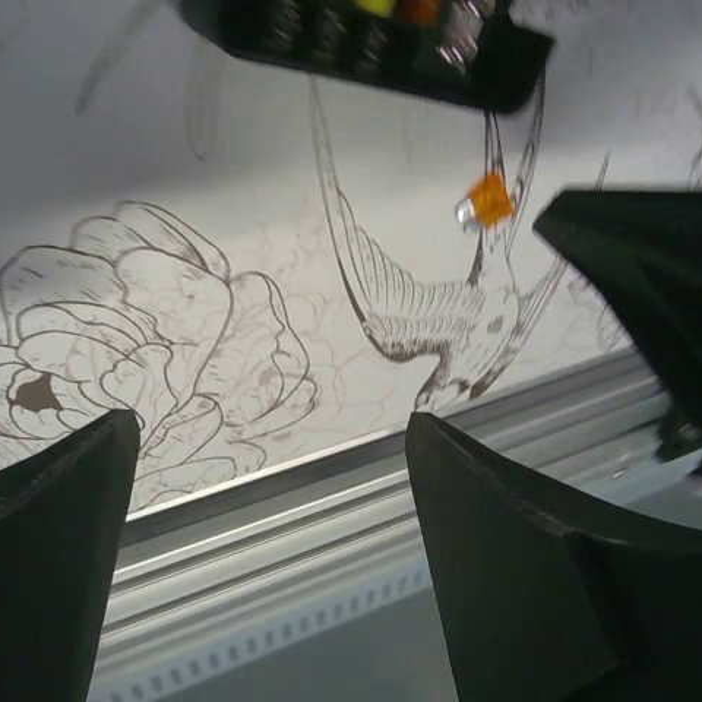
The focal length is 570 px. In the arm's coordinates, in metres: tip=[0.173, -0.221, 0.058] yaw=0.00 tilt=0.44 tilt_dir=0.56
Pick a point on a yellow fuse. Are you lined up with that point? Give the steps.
Yellow fuse: at (489, 204)
Going straight down, the gripper lands at: (196, 314)
Gap right in the image ≈ 0.111 m
Gap up in the image ≈ 0.022 m
Image right, in the arm's axes = (cos(yaw), sin(yaw)) = (cos(0.00), sin(0.00)) = (1.000, 0.000)
Image up, in the arm's axes = (-sin(yaw), cos(yaw)) = (0.000, 1.000)
Move = gap right · image right + gap up · image up = 0.111 · (1.000, 0.000) + 0.022 · (0.000, 1.000) = (0.111, 0.022) m
Target = tip + move = (0.173, -0.221) + (0.111, 0.022) = (0.284, -0.199) m
Length of the move = √(0.111² + 0.022²) = 0.113 m
Lined up (within 0.02 m)? 0.113 ≥ 0.02, so no
